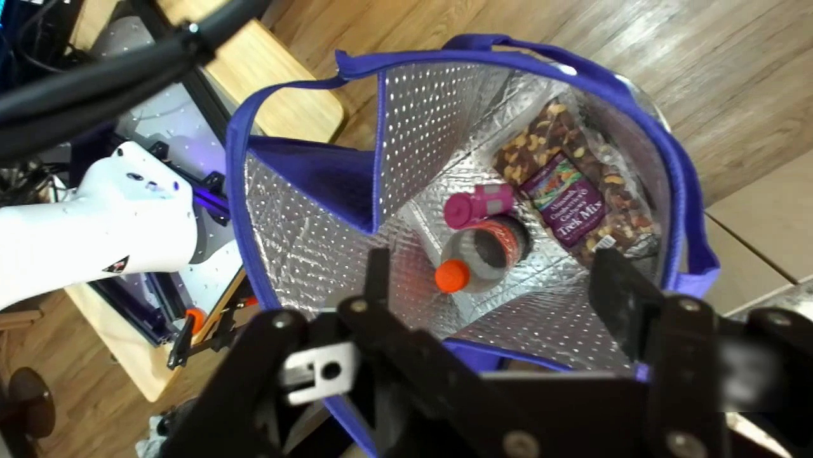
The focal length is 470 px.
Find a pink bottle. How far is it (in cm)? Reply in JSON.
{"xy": [476, 204], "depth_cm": 58.4}
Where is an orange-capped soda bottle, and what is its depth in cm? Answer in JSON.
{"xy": [490, 251], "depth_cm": 47.2}
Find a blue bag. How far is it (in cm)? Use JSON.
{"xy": [681, 191], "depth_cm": 22.2}
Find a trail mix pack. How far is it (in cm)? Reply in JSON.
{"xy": [564, 197], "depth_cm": 54.7}
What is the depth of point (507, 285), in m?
0.605
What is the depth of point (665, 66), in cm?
108.8
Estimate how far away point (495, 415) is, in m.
0.075
